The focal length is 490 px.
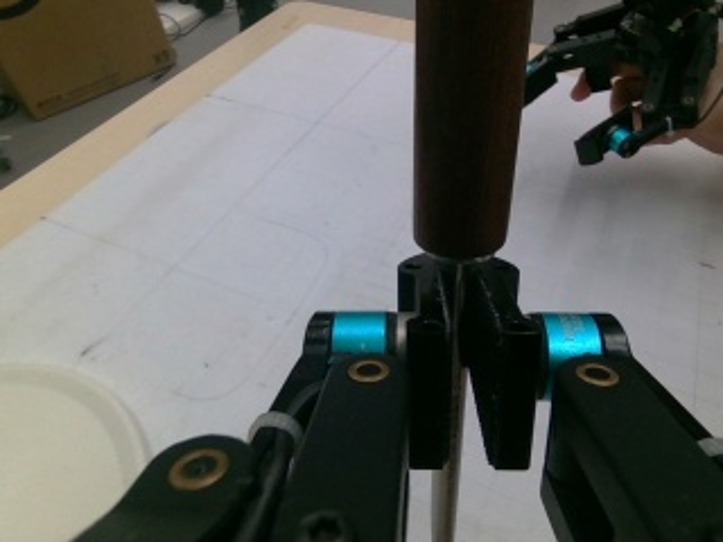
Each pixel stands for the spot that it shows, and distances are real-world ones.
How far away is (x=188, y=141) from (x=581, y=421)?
469mm

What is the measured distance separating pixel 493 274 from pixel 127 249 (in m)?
0.347

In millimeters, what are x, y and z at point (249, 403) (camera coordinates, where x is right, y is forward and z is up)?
(-64, 290, -76)

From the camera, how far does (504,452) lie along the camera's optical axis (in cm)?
8.2

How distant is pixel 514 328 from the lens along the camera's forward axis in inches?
3.02

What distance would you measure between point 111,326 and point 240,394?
104mm

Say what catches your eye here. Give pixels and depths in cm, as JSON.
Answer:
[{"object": "handle", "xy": [468, 125], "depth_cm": 7.8}]

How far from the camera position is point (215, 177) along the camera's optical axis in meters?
0.429

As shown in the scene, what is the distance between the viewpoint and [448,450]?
0.287 feet

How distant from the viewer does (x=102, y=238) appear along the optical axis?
1.265ft

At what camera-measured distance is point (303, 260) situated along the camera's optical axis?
0.362 metres

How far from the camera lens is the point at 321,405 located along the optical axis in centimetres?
6.4

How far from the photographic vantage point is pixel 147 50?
1826 millimetres

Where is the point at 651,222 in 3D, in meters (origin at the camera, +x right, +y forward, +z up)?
(0.233, 0.372, 0.039)

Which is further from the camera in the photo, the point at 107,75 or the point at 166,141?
the point at 107,75

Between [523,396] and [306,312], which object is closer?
[523,396]

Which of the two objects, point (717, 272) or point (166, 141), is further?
point (166, 141)

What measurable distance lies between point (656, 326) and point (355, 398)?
0.314 metres
